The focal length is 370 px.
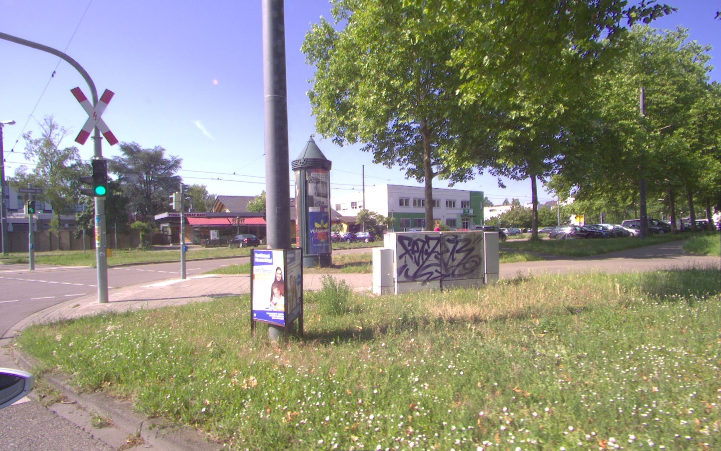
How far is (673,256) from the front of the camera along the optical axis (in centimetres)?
1632

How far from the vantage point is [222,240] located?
44.1 meters

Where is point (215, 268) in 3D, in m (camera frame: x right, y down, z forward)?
(-6.54, 1.55, 16.57)

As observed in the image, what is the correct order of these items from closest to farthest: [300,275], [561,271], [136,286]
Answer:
[300,275] < [136,286] < [561,271]

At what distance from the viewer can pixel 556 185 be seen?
113ft

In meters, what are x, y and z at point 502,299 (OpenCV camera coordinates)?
(2.67, 1.21, 6.94)

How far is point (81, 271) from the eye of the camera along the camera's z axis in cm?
1522

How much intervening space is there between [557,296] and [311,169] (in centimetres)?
1074

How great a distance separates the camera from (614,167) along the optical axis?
23860 mm

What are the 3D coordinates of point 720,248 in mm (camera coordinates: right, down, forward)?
(15723, 669, 16128)

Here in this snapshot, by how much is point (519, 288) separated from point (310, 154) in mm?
9968

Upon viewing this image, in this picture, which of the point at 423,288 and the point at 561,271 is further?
the point at 561,271

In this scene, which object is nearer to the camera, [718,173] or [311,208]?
[311,208]

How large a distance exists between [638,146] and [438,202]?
51677 millimetres

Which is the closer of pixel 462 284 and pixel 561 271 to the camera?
pixel 462 284

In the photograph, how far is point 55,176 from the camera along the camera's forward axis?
39504 millimetres

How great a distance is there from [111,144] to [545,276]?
11.5 m

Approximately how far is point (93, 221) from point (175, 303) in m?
37.8

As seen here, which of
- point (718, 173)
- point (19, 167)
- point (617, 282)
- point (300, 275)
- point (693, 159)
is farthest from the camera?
point (19, 167)

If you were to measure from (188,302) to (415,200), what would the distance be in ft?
233

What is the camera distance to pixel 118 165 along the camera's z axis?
64563mm

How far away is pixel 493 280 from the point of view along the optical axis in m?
9.06

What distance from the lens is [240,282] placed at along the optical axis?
11794mm
